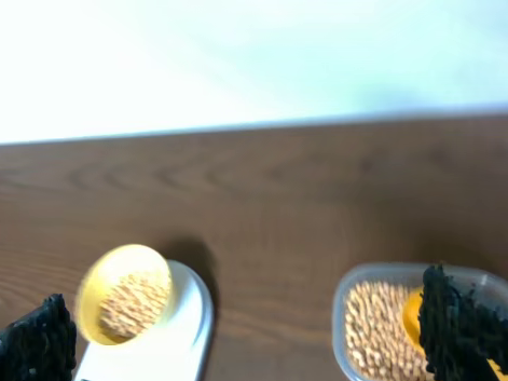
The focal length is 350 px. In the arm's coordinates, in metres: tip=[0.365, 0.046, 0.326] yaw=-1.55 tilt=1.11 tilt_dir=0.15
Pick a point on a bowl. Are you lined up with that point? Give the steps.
Bowl: at (134, 258)
Spot straight below the gripper: below the picture
Offset right in the picture ≈ -0.195 m
Offset up in the picture ≈ 0.171 m
Picture right, in the arm's axes = (cos(yaw), sin(yaw)) = (cos(-1.55), sin(-1.55)) = (0.021, -1.000)
Picture up, in the arm's axes = (-sin(yaw), cos(yaw)) = (1.000, 0.021)
Move = offset right * picture right + offset up * picture up = -0.195 * (0.021, -1.000) + 0.171 * (1.000, 0.021) = (0.167, 0.199) m
New position = tip + move = (0.365, 0.046) + (0.167, 0.199) = (0.532, 0.245) m
Length of the move = sqrt(0.167^2 + 0.199^2) = 0.260 m
Lined up (within 0.02 m)? 0.260 >= 0.02, so no
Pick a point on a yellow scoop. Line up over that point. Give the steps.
Yellow scoop: at (407, 318)
Spot straight below the gripper: below the picture
Offset right in the picture ≈ 0.100 m
Offset up in the picture ≈ 0.081 m
Picture right, in the arm's axes = (cos(yaw), sin(yaw)) = (cos(-1.55), sin(-1.55)) = (0.021, -1.000)
Picture up, in the arm's axes = (-sin(yaw), cos(yaw)) = (1.000, 0.021)
Move = offset right * picture right + offset up * picture up = 0.100 * (0.021, -1.000) + 0.081 * (1.000, 0.021) = (0.083, -0.098) m
New position = tip + move = (0.365, 0.046) + (0.083, -0.098) = (0.448, -0.052) m
Length of the move = sqrt(0.083^2 + (-0.098)^2) = 0.128 m
Lined up before the move (within 0.02 m)? 0.128 >= 0.02, so no
